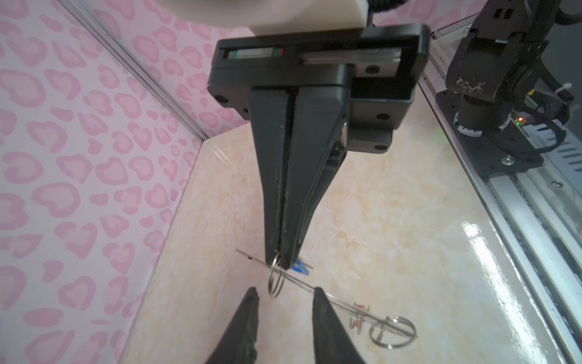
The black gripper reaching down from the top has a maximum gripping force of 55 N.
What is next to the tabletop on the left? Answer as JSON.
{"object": "pink heart-patterned material", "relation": "next to", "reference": "tabletop", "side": "left"}

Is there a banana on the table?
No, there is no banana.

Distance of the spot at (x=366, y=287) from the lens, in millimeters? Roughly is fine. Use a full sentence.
Measured from the camera, the spot at (x=366, y=287) is 310 millimetres away.

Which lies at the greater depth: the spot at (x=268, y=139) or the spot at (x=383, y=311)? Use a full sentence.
For the spot at (x=268, y=139) versus the spot at (x=383, y=311), the deeper object is the spot at (x=383, y=311).

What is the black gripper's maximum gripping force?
55 N

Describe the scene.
A robot gripper with long black fingers reaches down over a shiny cream tabletop, by a thin metal item with looped ends. Pink heart-patterned material is on the left, and metal rails with dark equipment are on the right. The dark fingertips of the camera's own gripper show at the bottom edge.

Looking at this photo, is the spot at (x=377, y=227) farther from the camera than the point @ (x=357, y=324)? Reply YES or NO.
YES.

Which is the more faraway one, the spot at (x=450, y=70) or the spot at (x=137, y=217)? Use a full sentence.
Of the spot at (x=450, y=70) and the spot at (x=137, y=217), the more remote from the camera is the spot at (x=137, y=217).

